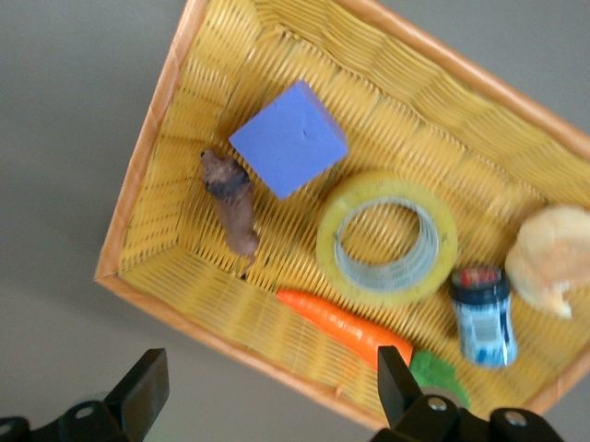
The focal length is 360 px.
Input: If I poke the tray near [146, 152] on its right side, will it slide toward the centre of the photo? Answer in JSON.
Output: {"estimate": "no"}
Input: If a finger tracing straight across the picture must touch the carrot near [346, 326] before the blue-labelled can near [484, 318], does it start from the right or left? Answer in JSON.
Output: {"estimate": "left"}
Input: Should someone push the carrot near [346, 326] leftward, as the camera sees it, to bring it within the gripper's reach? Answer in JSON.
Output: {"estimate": "yes"}
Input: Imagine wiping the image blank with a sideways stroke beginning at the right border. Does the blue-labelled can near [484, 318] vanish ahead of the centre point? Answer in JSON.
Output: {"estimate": "yes"}
